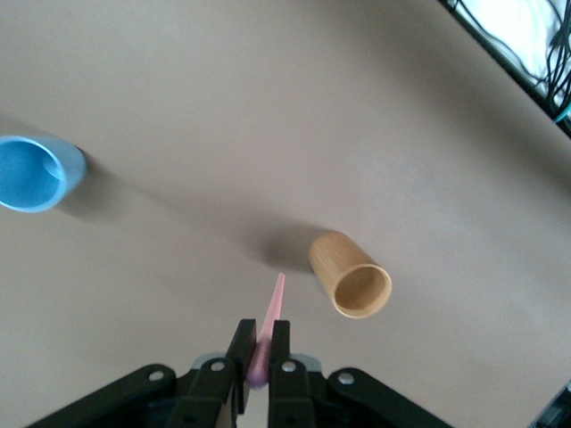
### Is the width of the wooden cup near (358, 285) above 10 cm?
no

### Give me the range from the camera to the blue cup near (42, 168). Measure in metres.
0.446 m

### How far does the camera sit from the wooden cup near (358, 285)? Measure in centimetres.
51.4 cm

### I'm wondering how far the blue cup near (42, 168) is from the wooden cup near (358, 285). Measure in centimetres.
46.1 cm

